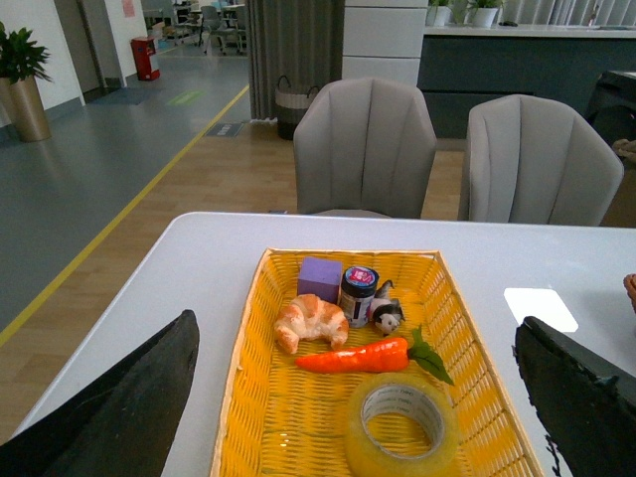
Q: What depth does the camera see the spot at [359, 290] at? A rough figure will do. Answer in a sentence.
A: It's about 0.51 m away.
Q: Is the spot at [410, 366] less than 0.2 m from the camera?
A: No.
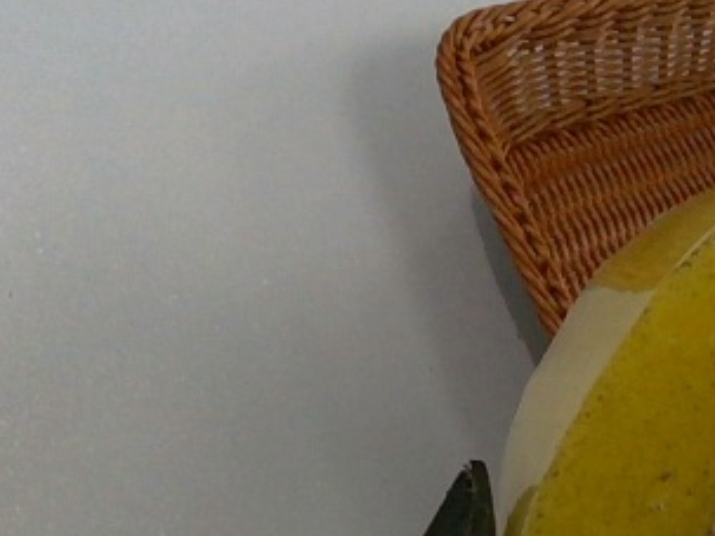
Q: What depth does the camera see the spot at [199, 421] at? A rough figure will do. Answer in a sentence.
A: It's about 0.38 m away.
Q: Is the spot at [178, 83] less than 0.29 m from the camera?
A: No.
